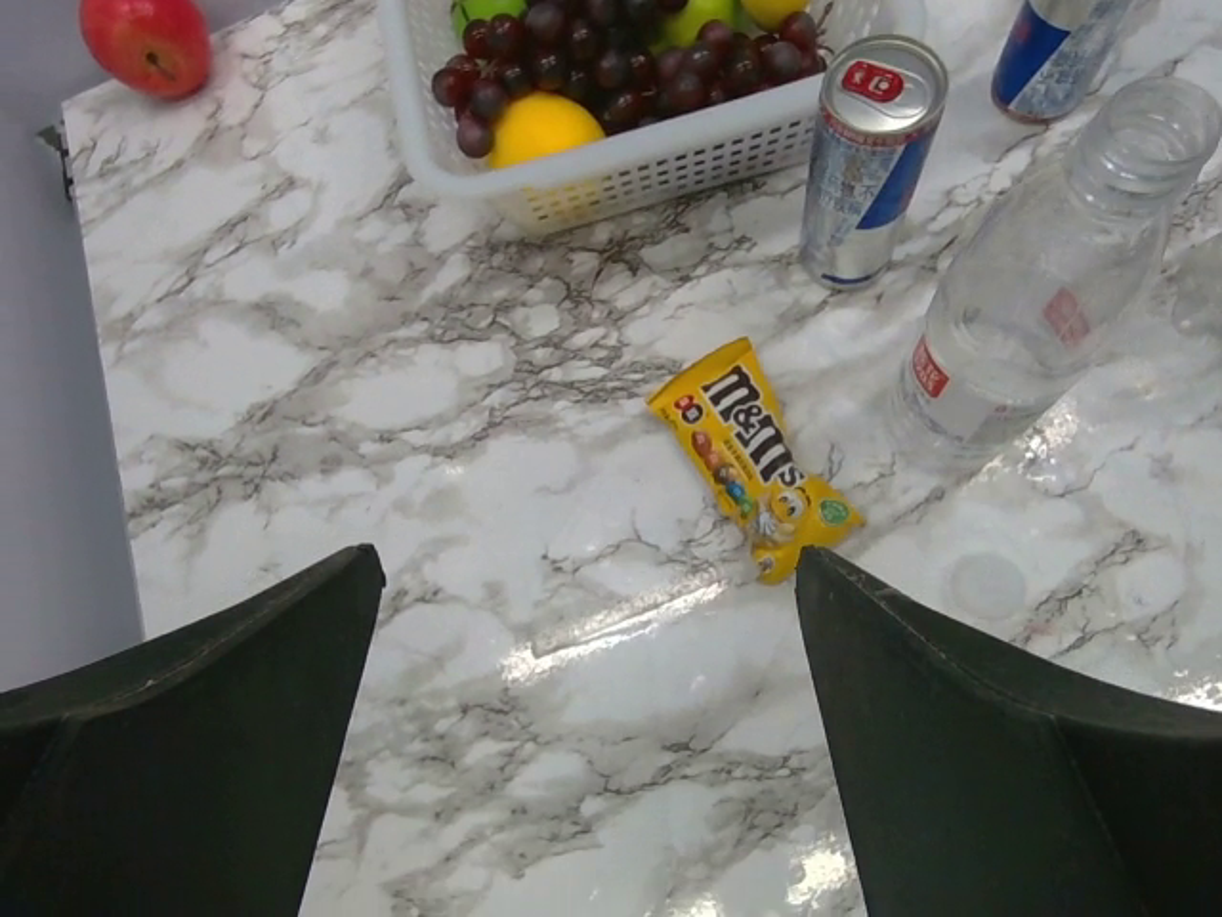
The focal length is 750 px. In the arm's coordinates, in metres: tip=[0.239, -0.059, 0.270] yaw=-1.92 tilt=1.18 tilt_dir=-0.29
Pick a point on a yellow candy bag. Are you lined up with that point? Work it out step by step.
Yellow candy bag: at (718, 405)
Where the gripper would land if lowered vertically: (685, 647)
Offset right in the image ≈ 0.024 m
Offset up in the image ≈ 0.124 m
Image right, in the arm's axes = (cos(yaw), sin(yaw)) = (cos(-1.92), sin(-1.92)) = (-0.342, -0.940)
Image up, in the arm's axes = (-sin(yaw), cos(yaw)) = (0.940, -0.342)
Move = offset right × image right + offset up × image up = 0.024 × (-0.342, -0.940) + 0.124 × (0.940, -0.342) = (0.108, -0.065) m
Target = tip + move = (0.239, -0.059) + (0.108, -0.065) = (0.347, -0.124) m
Distance to move = √(0.108² + (-0.065)²) = 0.126 m
Lined up (within 0.02 m)? 0.126 ≥ 0.02, so no
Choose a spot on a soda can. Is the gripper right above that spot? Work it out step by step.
Soda can: at (884, 85)
Where the gripper would land if lowered vertically: (685, 647)
Offset right in the image ≈ 0.103 m
Offset up in the image ≈ 0.218 m
Image right, in the arm's axes = (cos(yaw), sin(yaw)) = (cos(-1.92), sin(-1.92)) = (-0.342, -0.940)
Image up, in the arm's axes = (-sin(yaw), cos(yaw)) = (0.940, -0.342)
Move = offset right × image right + offset up × image up = 0.103 × (-0.342, -0.940) + 0.218 × (0.940, -0.342) = (0.170, -0.171) m
Target = tip + move = (0.239, -0.059) + (0.170, -0.171) = (0.409, -0.230) m
Distance to move = √(0.170² + (-0.171)²) = 0.241 m
Lined up (within 0.02 m)? 0.241 ≥ 0.02, so no
